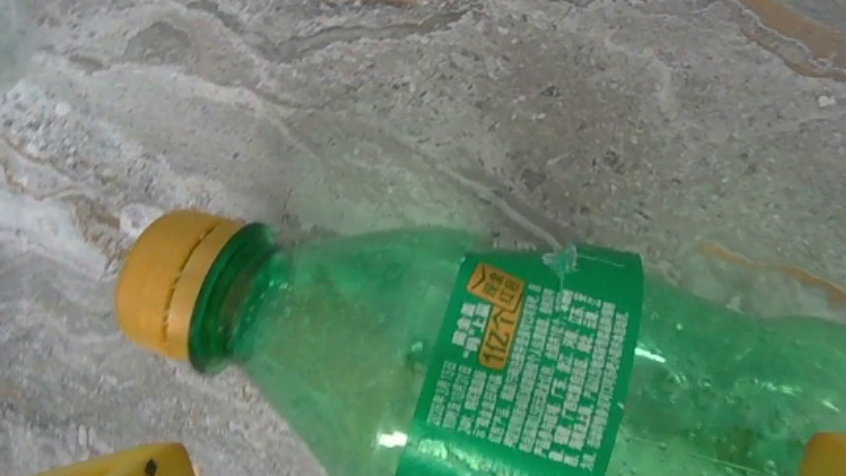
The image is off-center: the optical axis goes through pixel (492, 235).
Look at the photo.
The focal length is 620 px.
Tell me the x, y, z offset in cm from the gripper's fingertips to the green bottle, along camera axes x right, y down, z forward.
(0.8, -0.8, 0.1)
